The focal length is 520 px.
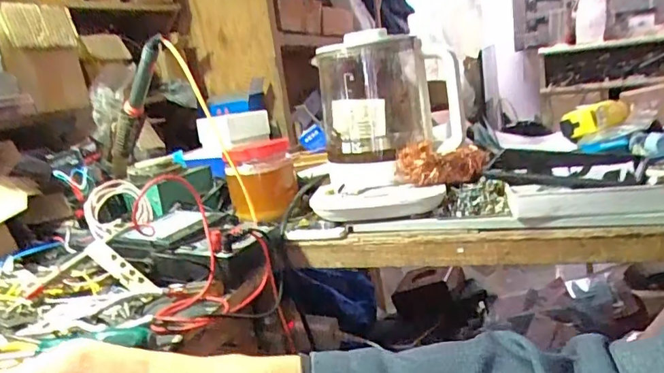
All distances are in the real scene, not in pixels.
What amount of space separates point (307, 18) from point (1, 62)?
864 millimetres

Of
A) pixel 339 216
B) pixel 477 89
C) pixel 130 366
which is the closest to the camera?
pixel 130 366

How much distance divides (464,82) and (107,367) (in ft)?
8.28

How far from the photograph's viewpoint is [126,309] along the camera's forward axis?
0.52 metres

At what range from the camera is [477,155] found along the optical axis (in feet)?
2.17

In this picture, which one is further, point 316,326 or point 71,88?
point 71,88

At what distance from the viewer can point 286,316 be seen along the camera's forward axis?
677 millimetres

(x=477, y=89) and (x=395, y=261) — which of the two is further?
(x=477, y=89)

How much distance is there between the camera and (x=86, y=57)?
91.3cm

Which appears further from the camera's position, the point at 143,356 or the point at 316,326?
the point at 316,326

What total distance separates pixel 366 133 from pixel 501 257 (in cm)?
47.1

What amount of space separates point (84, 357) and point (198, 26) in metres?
0.99

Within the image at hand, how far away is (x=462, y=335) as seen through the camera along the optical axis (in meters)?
0.94

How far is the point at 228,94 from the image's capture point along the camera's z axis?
4.049 ft

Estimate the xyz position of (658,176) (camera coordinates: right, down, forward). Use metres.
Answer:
(0.325, -0.010, 0.521)

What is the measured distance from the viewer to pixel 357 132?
3.173 feet

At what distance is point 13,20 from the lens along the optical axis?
0.71m

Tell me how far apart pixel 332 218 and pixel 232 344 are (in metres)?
0.18

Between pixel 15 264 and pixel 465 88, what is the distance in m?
2.33

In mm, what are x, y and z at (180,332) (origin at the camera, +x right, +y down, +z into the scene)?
(-138, 133, 475)

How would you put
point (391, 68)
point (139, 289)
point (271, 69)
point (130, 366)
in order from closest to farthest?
point (130, 366) → point (139, 289) → point (391, 68) → point (271, 69)

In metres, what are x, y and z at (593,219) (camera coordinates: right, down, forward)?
(0.264, 0.033, 0.526)

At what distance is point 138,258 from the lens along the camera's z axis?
579mm
